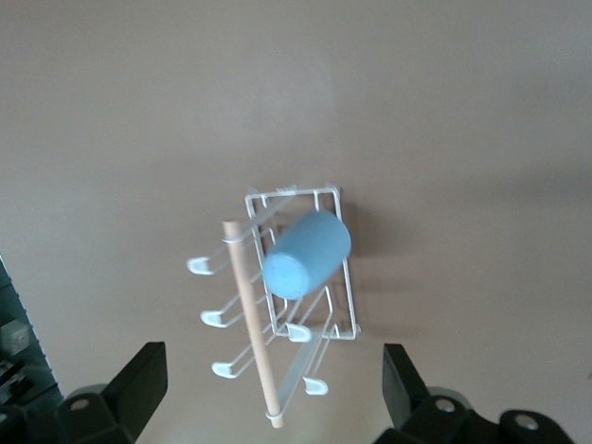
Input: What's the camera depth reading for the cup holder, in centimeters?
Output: 38.6cm.
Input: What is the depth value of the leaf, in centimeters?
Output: I can't answer that: there isn't a leaf in the photo.
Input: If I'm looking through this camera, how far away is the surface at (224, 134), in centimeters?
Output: 51.5cm.
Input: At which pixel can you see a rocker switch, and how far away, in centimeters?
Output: There isn't a rocker switch in this view.
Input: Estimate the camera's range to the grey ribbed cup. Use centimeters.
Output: This photo doesn't show any grey ribbed cup.
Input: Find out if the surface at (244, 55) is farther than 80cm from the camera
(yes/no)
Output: No.
